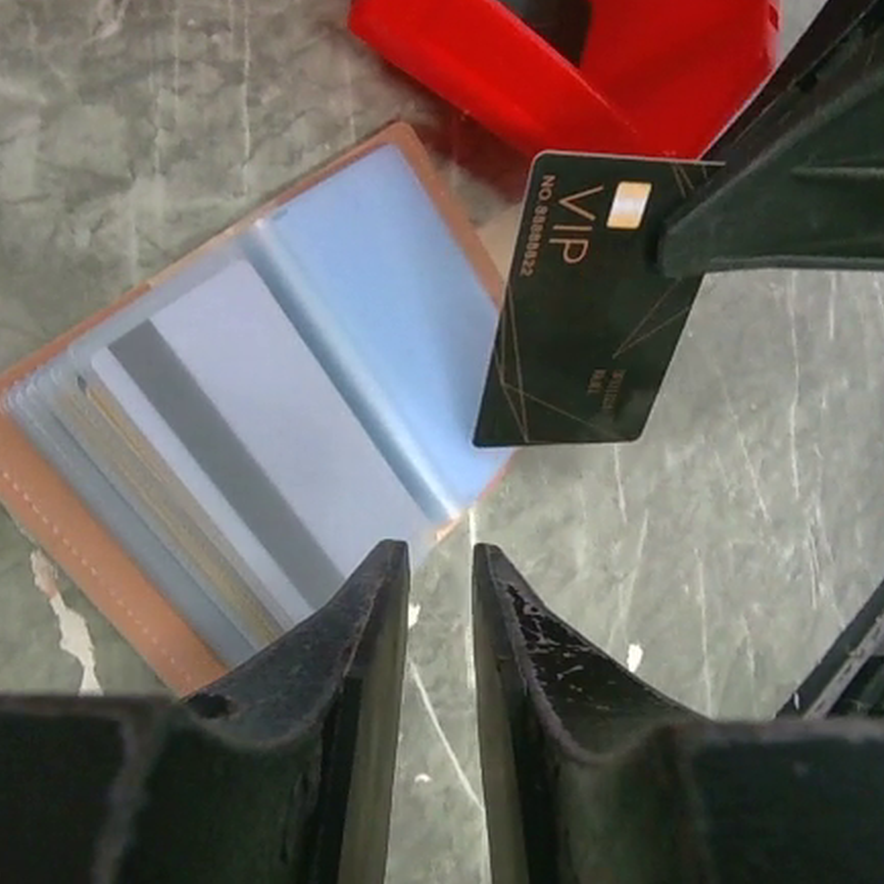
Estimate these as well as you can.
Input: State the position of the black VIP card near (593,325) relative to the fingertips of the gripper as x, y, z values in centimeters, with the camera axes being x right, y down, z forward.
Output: (3.7, -5.5, 6.1)
